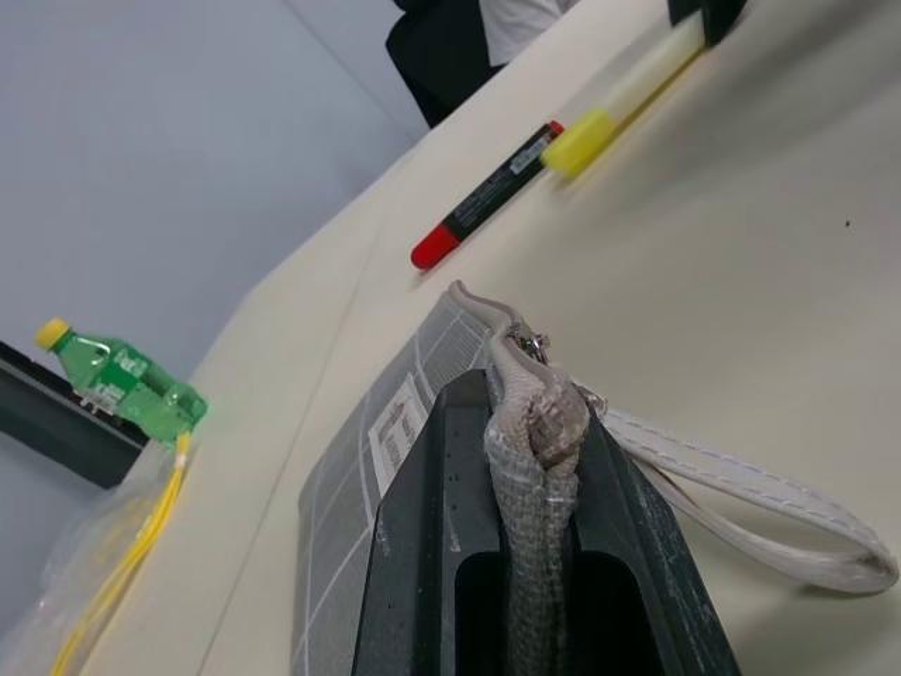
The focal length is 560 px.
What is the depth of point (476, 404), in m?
0.078
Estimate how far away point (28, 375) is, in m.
0.834
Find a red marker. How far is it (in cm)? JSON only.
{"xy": [524, 165], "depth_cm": 34.9}
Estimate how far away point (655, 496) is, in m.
0.067
